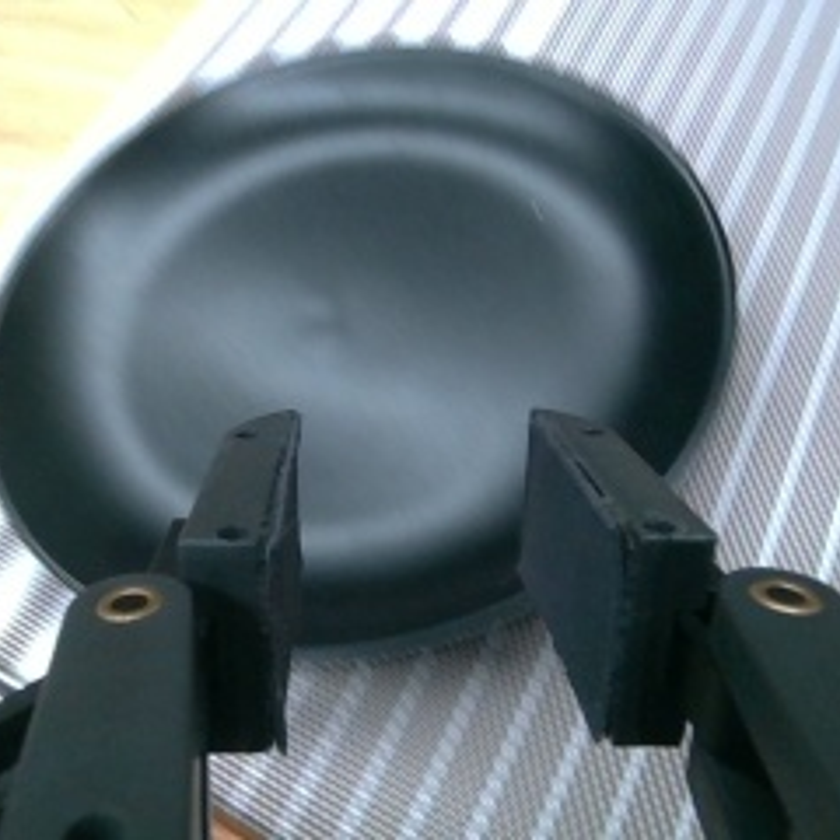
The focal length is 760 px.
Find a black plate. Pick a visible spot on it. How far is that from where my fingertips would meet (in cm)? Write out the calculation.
Where the fingertips would meet: pixel (411, 478), depth ≈ 11.2 cm
Black plate: pixel (393, 246), depth ≈ 24.5 cm
Ahead = object depth - fingertip depth = 24.5 - 11.2 = 13.3 cm
Right of the fingertips ≈ 0.5 cm
Down from the fingertips ≈ -6.5 cm
Straight-line distance = √(ahead² + right² + down²) = √(13.3² + 0.5² + (-6.5)²) = 14.8 cm
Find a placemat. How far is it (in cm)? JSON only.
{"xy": [824, 99], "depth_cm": 25.6}
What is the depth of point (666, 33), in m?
0.284
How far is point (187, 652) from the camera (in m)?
0.063
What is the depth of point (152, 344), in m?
0.242
